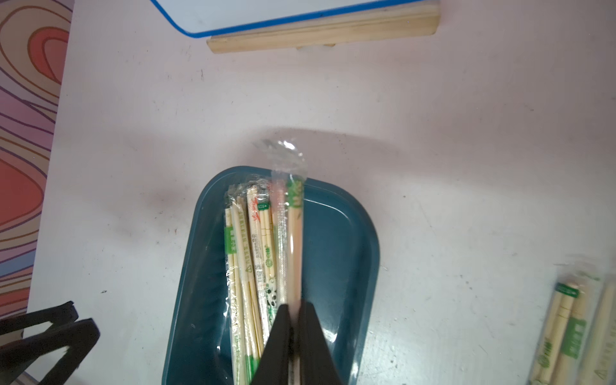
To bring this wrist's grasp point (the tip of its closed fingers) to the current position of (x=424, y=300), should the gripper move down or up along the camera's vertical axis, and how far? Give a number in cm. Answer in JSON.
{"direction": "down", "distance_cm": 4.0}

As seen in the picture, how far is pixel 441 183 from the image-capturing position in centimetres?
19.4

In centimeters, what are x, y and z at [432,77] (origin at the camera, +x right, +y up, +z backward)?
(12.5, 10.0, -20.1)

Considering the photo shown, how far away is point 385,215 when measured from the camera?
0.206 m

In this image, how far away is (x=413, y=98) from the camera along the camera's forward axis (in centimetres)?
20.5

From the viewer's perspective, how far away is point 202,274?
0.216 m

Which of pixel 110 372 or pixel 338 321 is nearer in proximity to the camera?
pixel 338 321

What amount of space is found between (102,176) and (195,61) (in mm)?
218

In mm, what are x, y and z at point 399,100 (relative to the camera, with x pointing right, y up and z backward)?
(97, 83, -208)

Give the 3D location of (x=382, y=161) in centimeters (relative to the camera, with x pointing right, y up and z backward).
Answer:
(8.1, 2.8, -21.0)

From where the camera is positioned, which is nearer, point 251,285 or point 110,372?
point 251,285

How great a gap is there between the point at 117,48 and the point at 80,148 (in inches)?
6.29

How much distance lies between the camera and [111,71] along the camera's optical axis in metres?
0.335

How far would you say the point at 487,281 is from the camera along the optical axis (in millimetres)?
181

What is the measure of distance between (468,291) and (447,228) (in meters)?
0.052

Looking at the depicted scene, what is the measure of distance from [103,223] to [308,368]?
0.391 meters

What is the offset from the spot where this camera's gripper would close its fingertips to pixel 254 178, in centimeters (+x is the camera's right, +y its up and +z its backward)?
(-4.3, 6.3, -10.8)

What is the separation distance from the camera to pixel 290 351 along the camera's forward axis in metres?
0.071

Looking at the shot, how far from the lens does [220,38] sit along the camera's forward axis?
24.1cm

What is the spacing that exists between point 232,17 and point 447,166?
0.244 meters

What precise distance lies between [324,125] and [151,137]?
0.242m

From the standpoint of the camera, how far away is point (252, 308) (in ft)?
0.724

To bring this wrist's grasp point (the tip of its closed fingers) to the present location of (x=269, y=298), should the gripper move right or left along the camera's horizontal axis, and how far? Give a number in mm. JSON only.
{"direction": "left", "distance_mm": 30}

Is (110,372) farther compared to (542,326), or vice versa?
(110,372)

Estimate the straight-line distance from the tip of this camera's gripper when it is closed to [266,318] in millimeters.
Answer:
143
